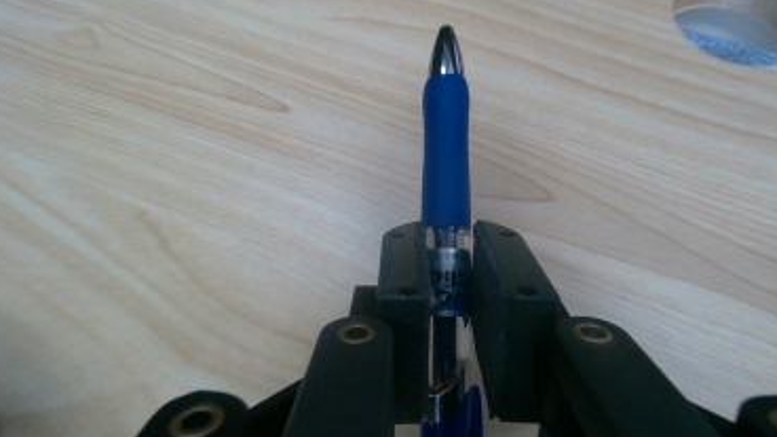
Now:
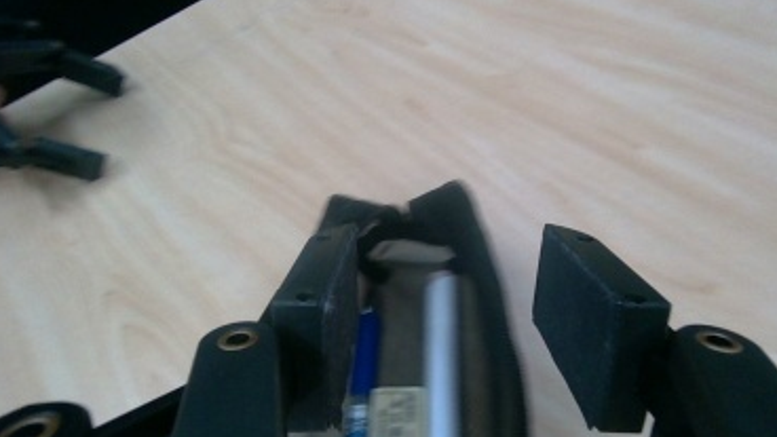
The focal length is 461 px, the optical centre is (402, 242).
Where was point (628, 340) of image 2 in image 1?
on the gripper
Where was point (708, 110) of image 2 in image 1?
[381, 24]
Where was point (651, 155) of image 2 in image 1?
[302, 119]
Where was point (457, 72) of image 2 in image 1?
[1, 40]
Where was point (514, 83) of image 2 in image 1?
[95, 41]
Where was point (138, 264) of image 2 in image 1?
out of view
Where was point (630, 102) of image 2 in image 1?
[271, 35]
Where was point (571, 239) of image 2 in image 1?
on the gripper
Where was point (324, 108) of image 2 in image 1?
out of view
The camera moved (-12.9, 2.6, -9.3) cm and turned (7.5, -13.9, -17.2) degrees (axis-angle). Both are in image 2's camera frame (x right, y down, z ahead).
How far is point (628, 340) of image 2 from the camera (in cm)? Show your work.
Same point in image 1: it moves with the camera, so can't triangulate
Depth ~ 7.3 cm
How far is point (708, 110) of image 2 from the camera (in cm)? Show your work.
Same point in image 1: (381, 24)
Lens distortion: small
Corrected for the turn = (381, 24) rotated by (-7.5, 13.9, 17.2) degrees = (547, 107)
Disparity in x = 547 - 708 = -161 px
Pixels from centre = 547 - 402 = 145 px
Depth = (focal length * move right - pixels from centre * move ahead) / disparity = (461 * (-12.9) - 145 * (-9.3)) / (-161) = (-5946.9 - (-1348.5)) / (-161) = -4598.4 / (-161) = 28.6 cm
